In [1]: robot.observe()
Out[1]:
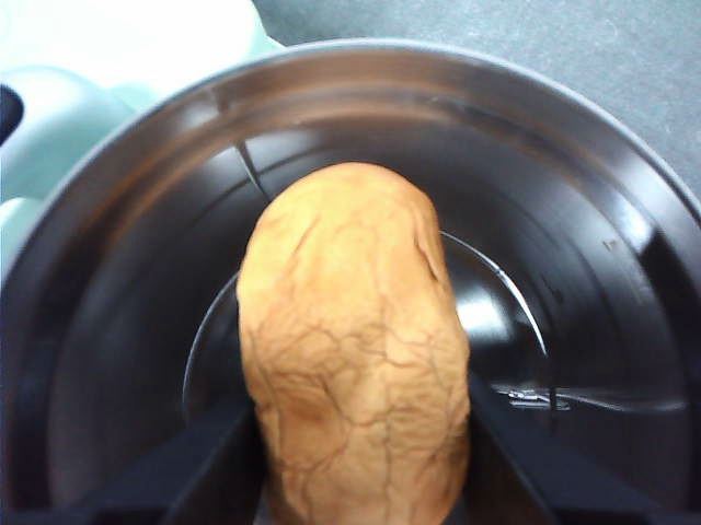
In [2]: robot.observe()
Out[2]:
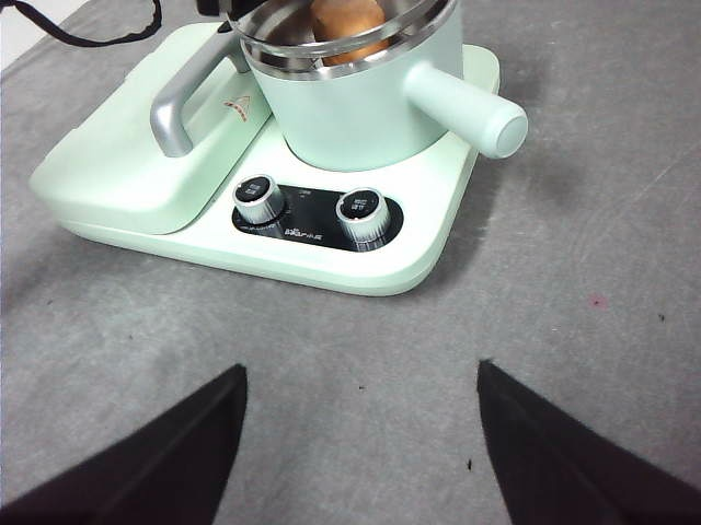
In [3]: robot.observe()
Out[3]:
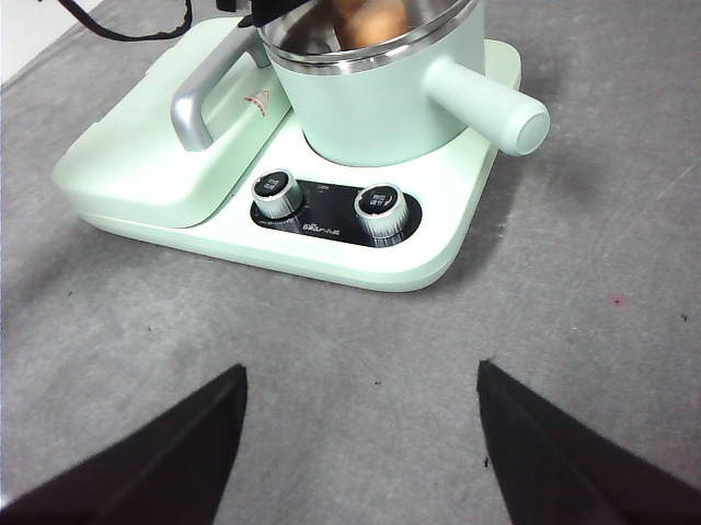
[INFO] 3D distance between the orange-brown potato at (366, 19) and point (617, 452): 33.3 cm.
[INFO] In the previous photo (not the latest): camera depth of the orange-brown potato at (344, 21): 34.4 cm.
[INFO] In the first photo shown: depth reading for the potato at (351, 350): 8.2 cm.
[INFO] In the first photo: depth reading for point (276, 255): 8.8 cm.
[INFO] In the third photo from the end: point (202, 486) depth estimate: 7.6 cm.
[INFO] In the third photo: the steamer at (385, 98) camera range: 32.3 cm.
